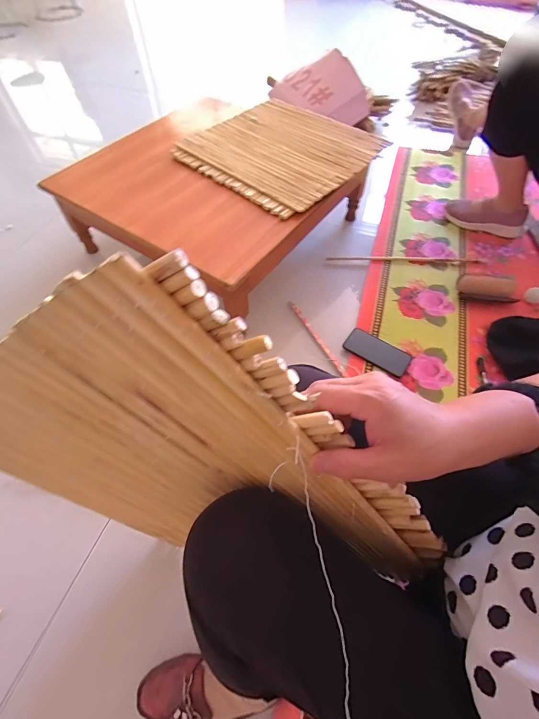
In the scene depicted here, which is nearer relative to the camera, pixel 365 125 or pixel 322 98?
pixel 322 98

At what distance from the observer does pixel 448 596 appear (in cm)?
33.1

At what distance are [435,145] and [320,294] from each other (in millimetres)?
1042

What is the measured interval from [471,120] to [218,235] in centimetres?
122.7

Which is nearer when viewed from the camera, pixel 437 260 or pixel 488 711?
pixel 488 711

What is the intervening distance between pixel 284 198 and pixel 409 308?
1.467ft

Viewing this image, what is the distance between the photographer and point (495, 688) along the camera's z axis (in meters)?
0.248

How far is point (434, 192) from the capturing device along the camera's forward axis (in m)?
1.261

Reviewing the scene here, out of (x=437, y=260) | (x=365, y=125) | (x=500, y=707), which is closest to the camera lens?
(x=500, y=707)

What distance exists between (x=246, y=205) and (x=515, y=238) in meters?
0.871

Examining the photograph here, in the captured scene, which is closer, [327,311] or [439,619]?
[439,619]

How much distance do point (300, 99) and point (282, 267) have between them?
2.554ft

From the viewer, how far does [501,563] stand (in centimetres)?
29.4

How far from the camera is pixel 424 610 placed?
1.055 feet

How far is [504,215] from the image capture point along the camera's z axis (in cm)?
108.2

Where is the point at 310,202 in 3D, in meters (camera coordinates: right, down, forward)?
(0.099, -0.381, 0.853)

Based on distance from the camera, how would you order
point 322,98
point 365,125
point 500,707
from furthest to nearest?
point 365,125
point 322,98
point 500,707

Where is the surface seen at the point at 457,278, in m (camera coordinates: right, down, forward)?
(0.540, -0.231, 1.006)

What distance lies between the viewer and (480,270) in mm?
1029

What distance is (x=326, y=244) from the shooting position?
1.320 m

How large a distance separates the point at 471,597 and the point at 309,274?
909 millimetres

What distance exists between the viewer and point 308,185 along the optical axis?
0.890 m

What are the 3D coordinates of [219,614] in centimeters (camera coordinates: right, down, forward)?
(-3.9, 19.7, 27.1)
